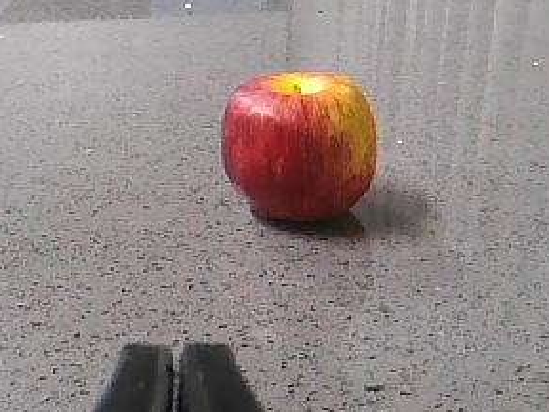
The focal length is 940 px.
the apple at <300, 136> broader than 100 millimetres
No
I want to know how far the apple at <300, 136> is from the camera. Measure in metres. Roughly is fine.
Approximately 0.41 metres
